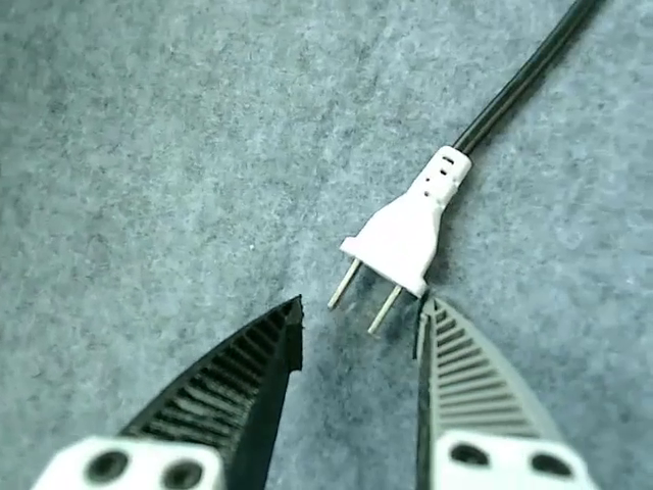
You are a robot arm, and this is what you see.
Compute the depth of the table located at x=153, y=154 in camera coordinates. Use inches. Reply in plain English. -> The table located at x=153, y=154 is at a depth of 5.9in.
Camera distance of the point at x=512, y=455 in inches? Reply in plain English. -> Relative to the camera, the point at x=512, y=455 sits at a depth of 2.9in.
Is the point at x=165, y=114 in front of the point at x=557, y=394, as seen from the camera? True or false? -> false
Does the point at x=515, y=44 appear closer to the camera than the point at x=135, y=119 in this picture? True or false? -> true
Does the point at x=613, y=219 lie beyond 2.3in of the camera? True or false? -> true
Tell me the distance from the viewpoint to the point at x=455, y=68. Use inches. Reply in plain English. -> From the viewpoint of this photo, the point at x=455, y=68 is 5.2in away.
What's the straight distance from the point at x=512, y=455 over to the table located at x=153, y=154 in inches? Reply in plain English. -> The straight-line distance between the point at x=512, y=455 and the table located at x=153, y=154 is 5.1in.
